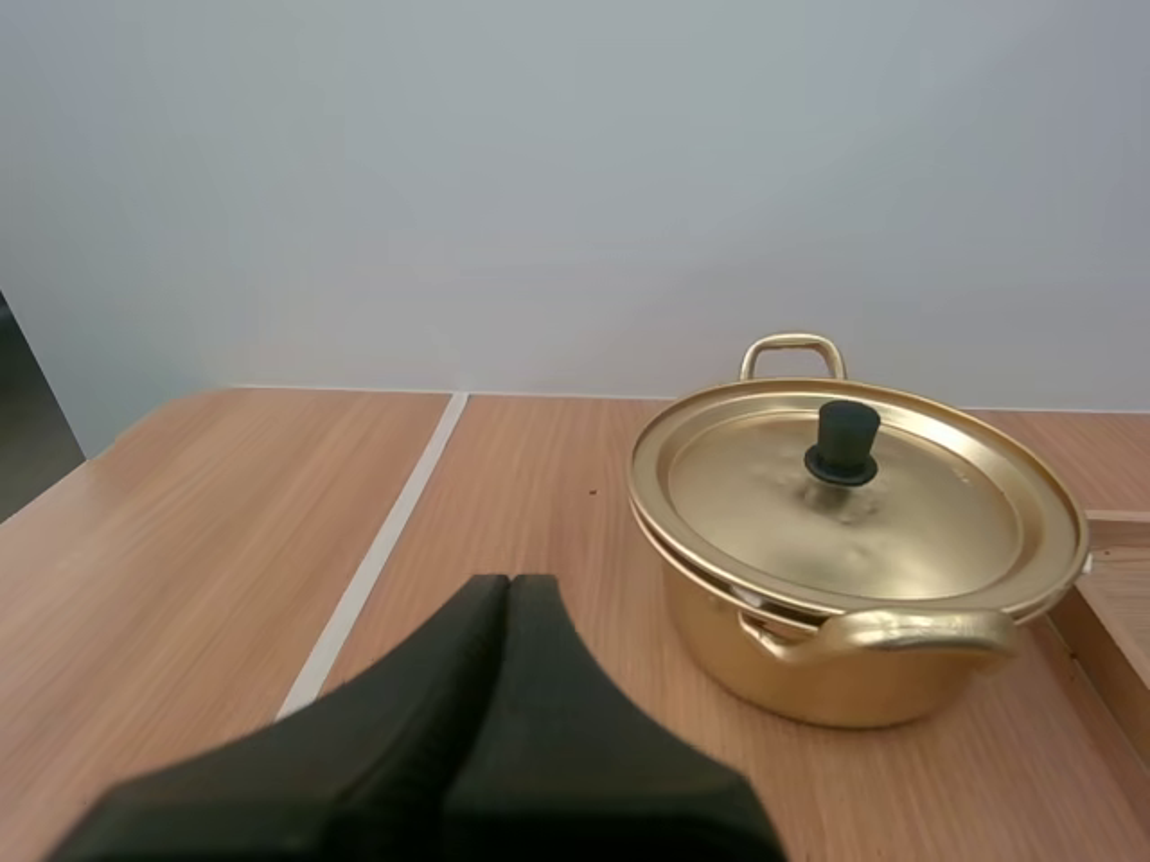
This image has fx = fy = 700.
Tell me the coordinates of the black knob in the camera's frame of reference, where the axes are x right, y down, z forward, in millimeters.
=> [97, 11, 269]
What is the position of the lid in millimeters, measured from the camera along the axes x right, y down, z forward?
=> [95, 25, 266]
